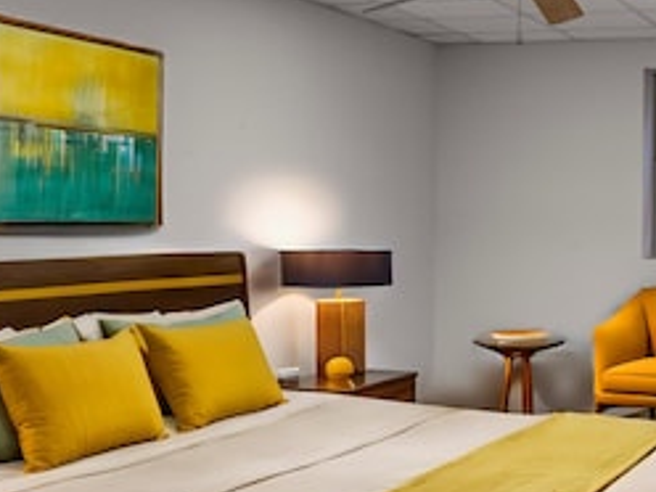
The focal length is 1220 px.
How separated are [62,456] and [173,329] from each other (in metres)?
0.95

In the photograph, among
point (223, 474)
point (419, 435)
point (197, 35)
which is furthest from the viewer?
point (197, 35)

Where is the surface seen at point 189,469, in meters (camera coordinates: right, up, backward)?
(-0.42, -0.68, -3.82)

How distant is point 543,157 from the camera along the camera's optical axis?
7.81 metres

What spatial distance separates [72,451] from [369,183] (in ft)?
11.9

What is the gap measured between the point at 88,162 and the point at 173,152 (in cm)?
60

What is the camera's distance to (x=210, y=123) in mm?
5719

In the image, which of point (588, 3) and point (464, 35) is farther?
point (464, 35)

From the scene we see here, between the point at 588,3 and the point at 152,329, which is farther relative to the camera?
the point at 588,3

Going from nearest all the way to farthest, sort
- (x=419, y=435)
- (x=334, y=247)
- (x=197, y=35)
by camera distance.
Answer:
(x=419, y=435) < (x=197, y=35) < (x=334, y=247)

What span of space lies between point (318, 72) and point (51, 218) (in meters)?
2.25

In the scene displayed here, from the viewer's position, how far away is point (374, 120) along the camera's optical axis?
7.27m

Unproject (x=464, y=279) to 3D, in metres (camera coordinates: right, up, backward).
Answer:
(0.91, -0.22, -8.07)

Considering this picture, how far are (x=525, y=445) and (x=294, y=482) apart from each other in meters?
0.93

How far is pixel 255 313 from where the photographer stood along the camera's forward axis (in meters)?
6.06

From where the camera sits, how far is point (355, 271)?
19.9 ft

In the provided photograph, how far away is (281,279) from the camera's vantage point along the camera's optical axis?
20.3 ft

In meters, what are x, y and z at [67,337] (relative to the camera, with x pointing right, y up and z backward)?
(-0.91, -0.32, -4.38)

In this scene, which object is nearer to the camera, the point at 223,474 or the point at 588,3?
the point at 223,474

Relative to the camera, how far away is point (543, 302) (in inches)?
308

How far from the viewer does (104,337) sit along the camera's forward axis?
4.67m

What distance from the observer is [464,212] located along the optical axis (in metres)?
8.06

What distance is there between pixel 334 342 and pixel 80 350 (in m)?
2.16
